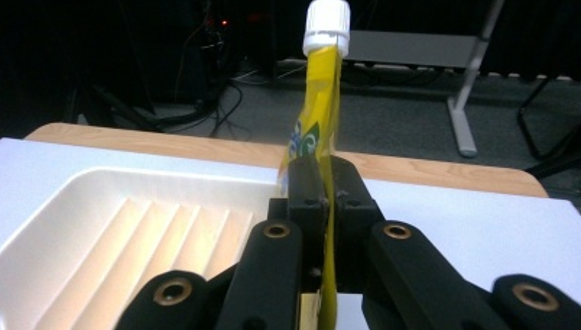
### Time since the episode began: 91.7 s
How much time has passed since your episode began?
91.7 seconds

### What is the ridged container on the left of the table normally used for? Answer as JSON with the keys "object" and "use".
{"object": "tray", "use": "holding or carrying items"}

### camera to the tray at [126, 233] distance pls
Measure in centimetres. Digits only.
29.6

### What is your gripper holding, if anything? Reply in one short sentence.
My gripper is holding a yellow packet with a white cap.

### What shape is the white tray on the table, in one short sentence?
It looks roughly rectangular with rounded corners.

